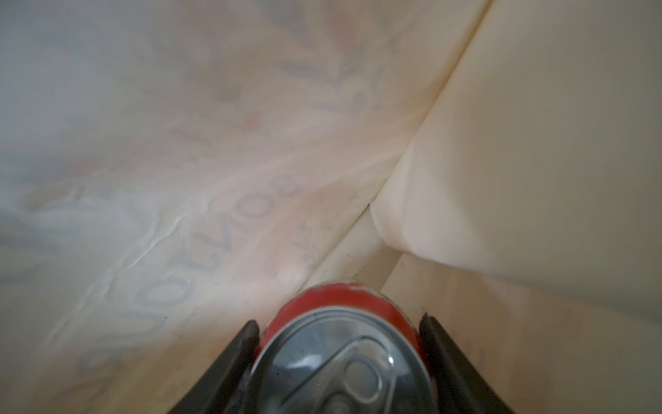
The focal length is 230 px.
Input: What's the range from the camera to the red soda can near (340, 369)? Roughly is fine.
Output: 0.07 metres
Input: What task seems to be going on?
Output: A can seems to be being put into or taken out of what looks like a paper bag.
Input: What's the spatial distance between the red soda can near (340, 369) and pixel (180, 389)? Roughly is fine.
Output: 0.16 metres
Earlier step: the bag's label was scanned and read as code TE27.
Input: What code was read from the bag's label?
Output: The code read from the label was TE27.
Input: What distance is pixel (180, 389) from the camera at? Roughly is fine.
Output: 0.16 metres
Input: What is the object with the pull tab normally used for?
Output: It is normally used to hold a drink.
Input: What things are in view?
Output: A red can with a silver top, two dark gripper fingers, and pale, paper-like bag walls with faint reversed lettering are in view.
